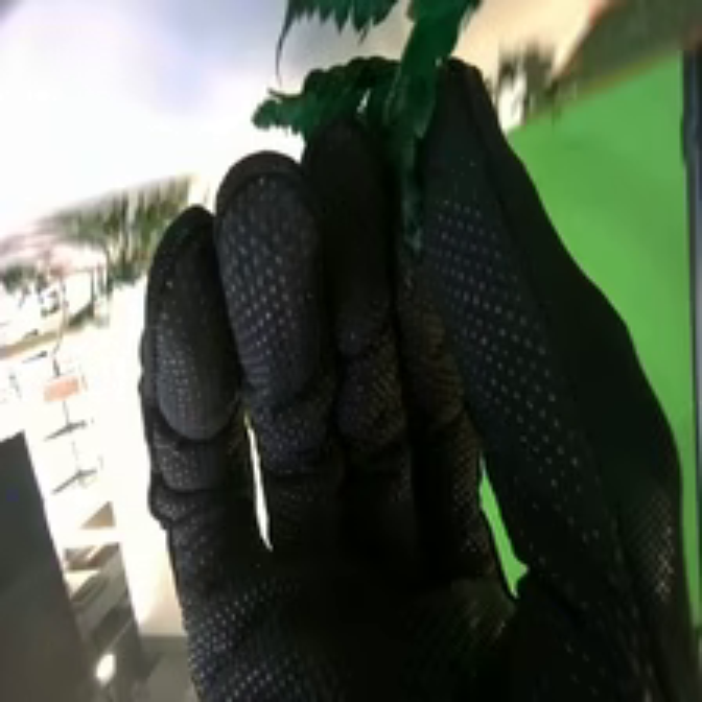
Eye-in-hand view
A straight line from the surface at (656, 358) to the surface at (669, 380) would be 2.2 centimeters long.
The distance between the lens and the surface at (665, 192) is 44.3 centimeters.
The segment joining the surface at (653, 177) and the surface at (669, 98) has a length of 5.2 centimeters.
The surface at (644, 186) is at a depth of 45.0 centimeters.
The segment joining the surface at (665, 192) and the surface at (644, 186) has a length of 2.3 centimeters.
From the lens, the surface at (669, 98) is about 42.4 centimeters away.
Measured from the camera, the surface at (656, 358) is 47.5 centimeters away.
